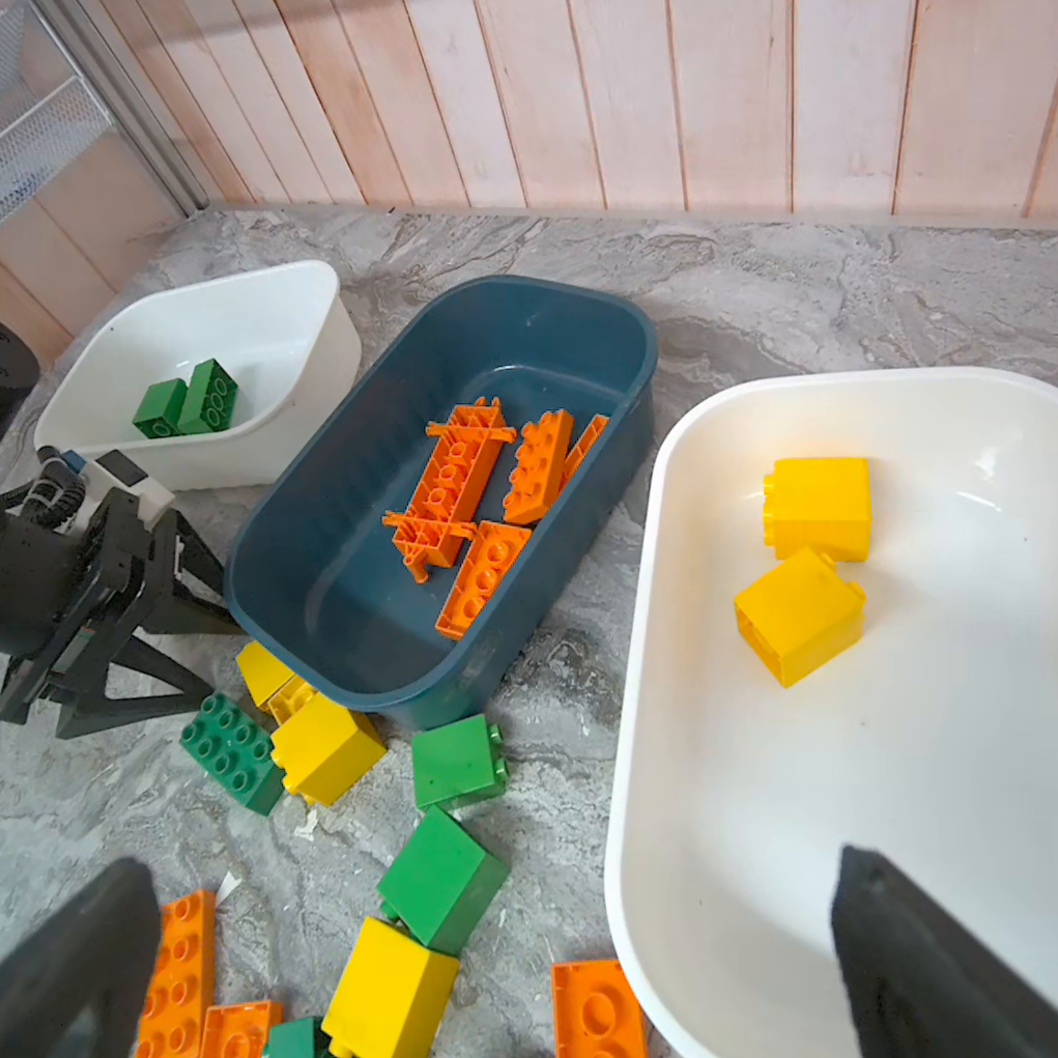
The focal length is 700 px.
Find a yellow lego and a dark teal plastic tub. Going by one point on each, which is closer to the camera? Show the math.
Yellow lego: pixel (394, 987), depth: about 26.3 cm
Dark teal plastic tub: pixel (532, 343), depth: about 44.7 cm
Comparison: 26.3 < 44.7
Closer to the camera: yellow lego
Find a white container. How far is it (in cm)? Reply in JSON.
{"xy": [1002, 745], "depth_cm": 26.1}
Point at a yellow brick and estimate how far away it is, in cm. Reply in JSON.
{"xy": [816, 490], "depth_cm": 31.2}
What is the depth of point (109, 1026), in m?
0.08
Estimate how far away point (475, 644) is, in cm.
29.5
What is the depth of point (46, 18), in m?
0.69
